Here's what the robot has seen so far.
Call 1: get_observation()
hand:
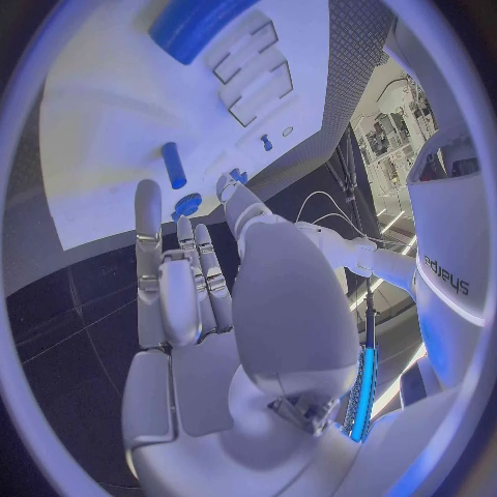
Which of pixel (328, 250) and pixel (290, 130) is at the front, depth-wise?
pixel (290, 130)

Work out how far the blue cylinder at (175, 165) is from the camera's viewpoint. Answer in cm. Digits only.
11.3

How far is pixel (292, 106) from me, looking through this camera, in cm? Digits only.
15.4

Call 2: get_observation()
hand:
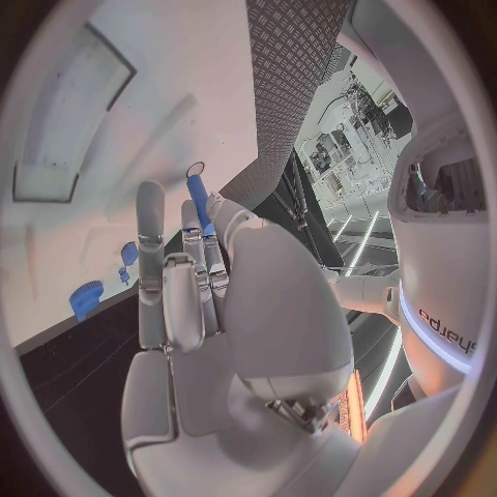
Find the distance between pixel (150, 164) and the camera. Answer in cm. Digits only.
8.6

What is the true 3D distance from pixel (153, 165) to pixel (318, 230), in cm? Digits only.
145.0

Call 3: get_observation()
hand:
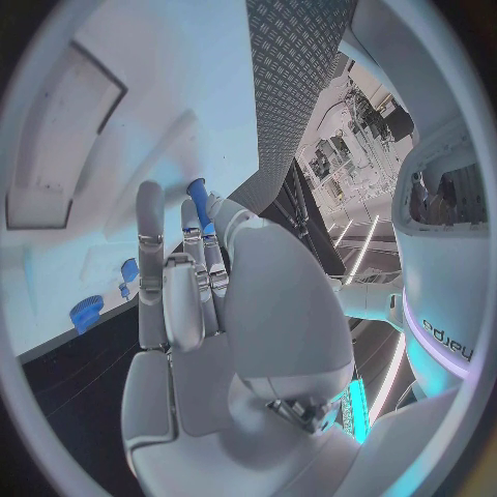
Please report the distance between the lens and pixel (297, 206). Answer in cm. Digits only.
61.7

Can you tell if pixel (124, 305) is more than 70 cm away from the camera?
No.

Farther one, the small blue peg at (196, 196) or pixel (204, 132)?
small blue peg at (196, 196)

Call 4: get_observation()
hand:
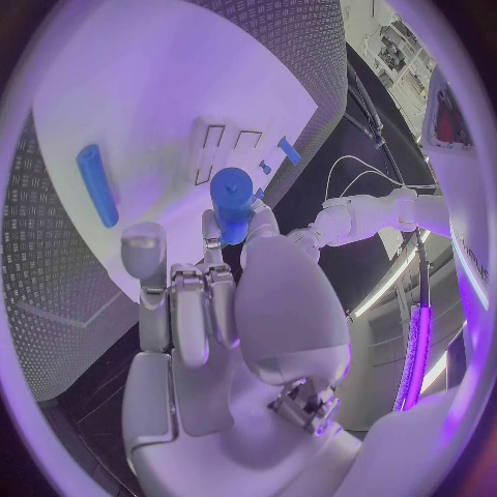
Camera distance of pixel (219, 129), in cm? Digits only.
9.9

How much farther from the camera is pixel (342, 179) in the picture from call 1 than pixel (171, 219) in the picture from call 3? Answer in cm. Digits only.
43.7

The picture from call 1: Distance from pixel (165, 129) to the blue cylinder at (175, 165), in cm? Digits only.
3.4

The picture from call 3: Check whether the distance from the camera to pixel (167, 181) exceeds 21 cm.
No.

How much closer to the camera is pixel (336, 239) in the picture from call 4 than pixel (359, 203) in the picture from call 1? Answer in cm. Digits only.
70.5

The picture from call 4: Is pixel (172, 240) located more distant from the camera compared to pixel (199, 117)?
Yes.

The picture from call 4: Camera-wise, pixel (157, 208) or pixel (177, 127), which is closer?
pixel (177, 127)

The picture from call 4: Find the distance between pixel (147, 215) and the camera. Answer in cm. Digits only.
12.1

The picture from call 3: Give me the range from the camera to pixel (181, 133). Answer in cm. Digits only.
7.7

